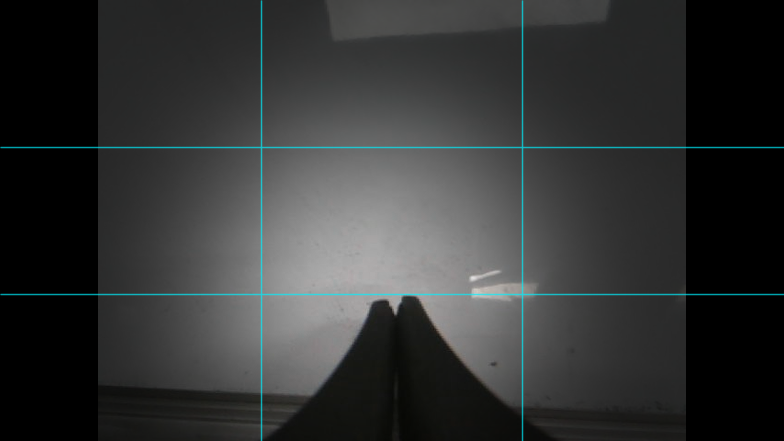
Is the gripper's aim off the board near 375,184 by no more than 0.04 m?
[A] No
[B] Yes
B
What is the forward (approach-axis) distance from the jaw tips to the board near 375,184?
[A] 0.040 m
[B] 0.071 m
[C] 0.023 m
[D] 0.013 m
A
